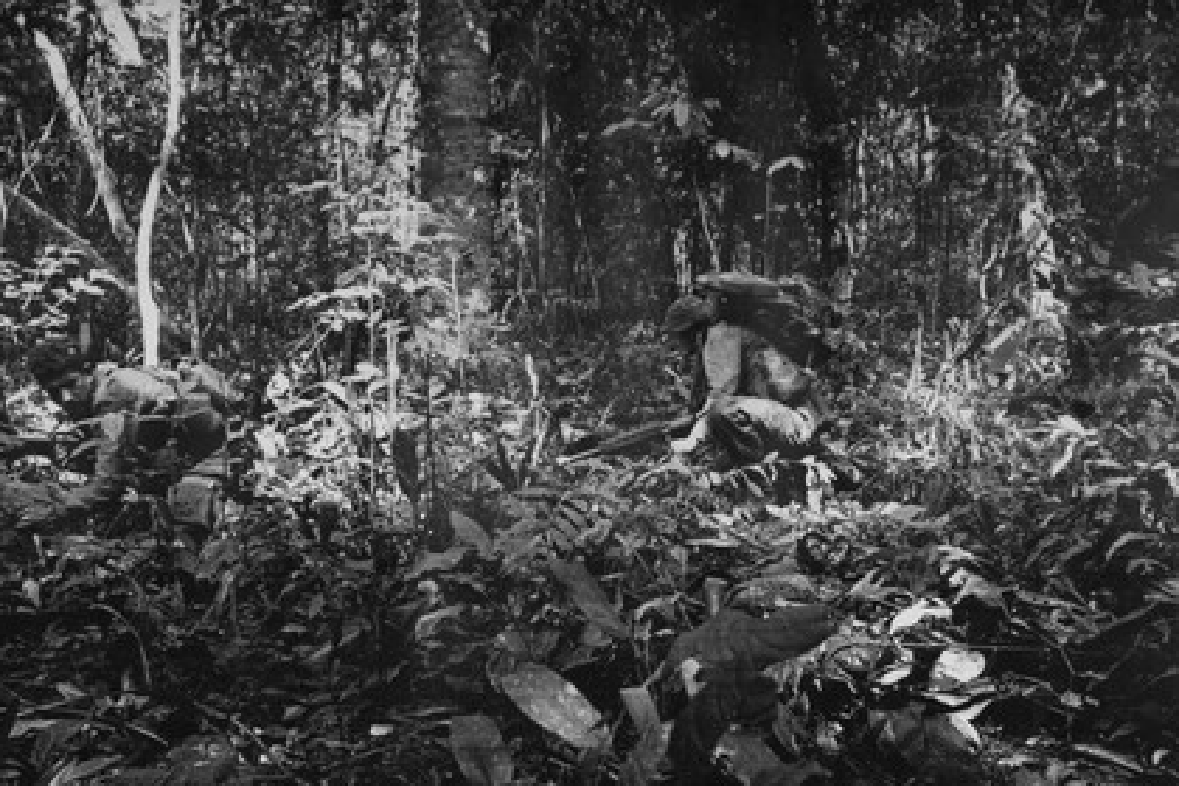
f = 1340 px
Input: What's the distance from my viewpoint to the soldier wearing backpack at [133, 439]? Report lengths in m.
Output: It's 4.647m away.
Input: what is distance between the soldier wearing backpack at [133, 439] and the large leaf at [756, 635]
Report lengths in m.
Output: About 2.740m.
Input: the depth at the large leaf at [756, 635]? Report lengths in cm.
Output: I'd estimate 270.2cm.
